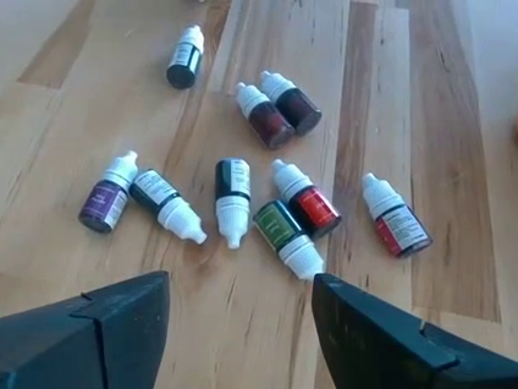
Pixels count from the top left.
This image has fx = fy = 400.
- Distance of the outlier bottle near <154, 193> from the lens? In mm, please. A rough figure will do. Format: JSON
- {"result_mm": 205}
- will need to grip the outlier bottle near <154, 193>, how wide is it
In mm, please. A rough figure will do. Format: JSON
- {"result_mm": 17}
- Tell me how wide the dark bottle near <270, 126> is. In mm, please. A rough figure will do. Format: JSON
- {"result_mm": 18}
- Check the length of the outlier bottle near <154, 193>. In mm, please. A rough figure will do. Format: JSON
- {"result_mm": 48}
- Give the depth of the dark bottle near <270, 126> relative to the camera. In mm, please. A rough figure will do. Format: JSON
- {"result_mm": 228}
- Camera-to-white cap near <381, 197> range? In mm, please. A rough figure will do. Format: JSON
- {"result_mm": 208}
